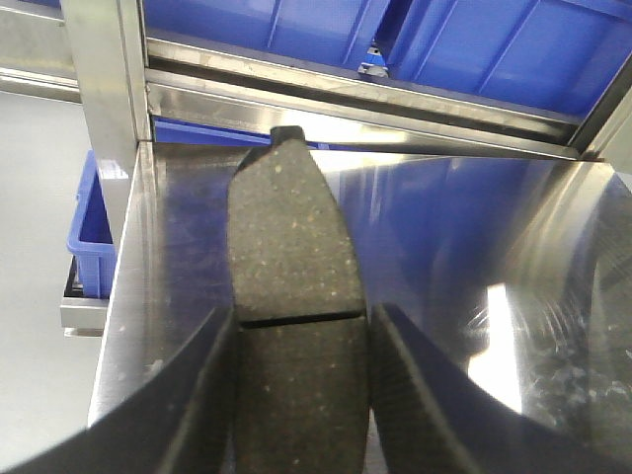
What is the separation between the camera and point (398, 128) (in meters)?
0.602

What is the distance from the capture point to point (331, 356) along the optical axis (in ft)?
0.351

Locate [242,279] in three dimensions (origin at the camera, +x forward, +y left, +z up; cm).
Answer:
(11.2, 1.4, -1.5)

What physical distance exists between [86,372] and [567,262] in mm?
1072

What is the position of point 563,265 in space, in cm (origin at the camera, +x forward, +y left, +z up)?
(52.3, -27.6, -5.3)

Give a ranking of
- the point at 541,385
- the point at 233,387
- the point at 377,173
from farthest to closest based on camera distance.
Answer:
1. the point at 377,173
2. the point at 541,385
3. the point at 233,387

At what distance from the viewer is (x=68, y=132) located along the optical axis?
5.732 feet

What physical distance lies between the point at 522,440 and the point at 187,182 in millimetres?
476

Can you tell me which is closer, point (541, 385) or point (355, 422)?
point (355, 422)

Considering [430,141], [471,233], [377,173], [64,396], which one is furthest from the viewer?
[64,396]

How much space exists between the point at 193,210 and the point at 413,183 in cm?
26.1

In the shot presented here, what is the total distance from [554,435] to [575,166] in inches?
26.90

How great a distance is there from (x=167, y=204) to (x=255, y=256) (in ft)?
1.284

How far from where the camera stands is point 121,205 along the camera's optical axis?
24.00 inches

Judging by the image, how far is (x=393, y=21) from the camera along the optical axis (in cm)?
65.9

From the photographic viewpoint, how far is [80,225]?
0.810m

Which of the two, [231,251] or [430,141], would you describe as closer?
[231,251]

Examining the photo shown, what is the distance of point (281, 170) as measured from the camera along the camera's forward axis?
12.1 centimetres

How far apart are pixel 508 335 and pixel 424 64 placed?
1.172 feet

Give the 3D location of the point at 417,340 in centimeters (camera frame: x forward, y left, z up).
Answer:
(9.4, -2.2, -2.4)

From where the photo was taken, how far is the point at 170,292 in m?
0.414

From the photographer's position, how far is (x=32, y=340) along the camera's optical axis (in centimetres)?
119.7
